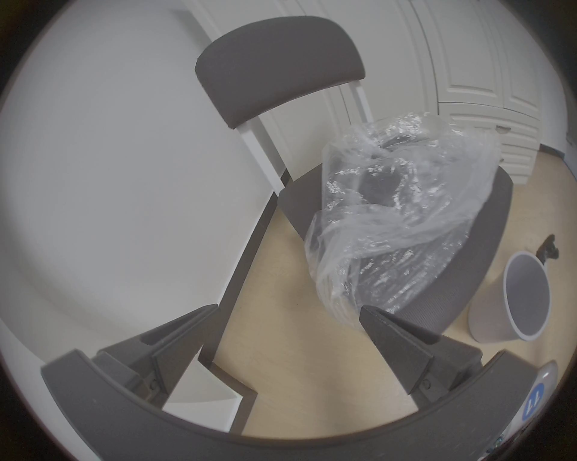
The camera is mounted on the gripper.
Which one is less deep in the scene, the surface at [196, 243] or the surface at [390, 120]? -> The surface at [390, 120].
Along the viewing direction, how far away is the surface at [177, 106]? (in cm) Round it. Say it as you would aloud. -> Forty-nine centimetres.
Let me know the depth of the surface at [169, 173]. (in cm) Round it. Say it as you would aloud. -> Fifty centimetres.
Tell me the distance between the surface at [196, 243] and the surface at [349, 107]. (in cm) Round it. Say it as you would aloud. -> Eighty-six centimetres.
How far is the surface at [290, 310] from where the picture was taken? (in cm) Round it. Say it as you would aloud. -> Sixty centimetres.
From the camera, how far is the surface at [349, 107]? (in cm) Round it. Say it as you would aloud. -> Fifty-two centimetres.
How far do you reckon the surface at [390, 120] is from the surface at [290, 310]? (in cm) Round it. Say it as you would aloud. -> Sixty-eight centimetres.
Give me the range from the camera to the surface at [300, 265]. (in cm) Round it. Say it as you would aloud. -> Seventy-two centimetres.
